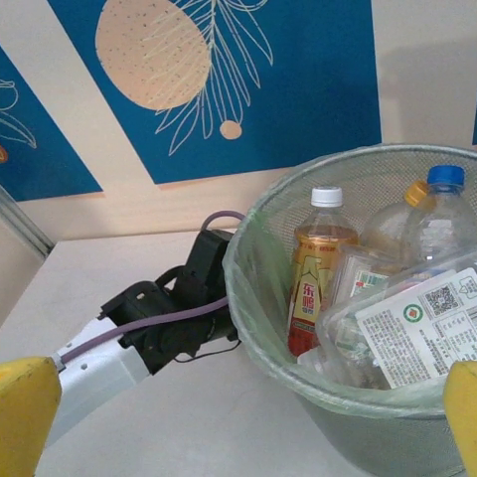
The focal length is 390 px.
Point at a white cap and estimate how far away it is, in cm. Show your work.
Pixel: (323, 196)
Edges: (311, 197), (342, 197)
Span in the image = 342 - 311 = 31 px
Real span ≈ 3.0 cm
Distance = focal length * real span / span in the image = 390 * 3.0 / 31 = 37.7 cm
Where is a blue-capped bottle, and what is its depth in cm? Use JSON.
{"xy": [440, 228], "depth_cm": 33.6}
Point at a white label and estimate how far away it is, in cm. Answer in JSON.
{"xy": [442, 322], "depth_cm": 26.4}
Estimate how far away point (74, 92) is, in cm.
63.2
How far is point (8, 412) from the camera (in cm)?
7.7
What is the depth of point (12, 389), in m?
0.077
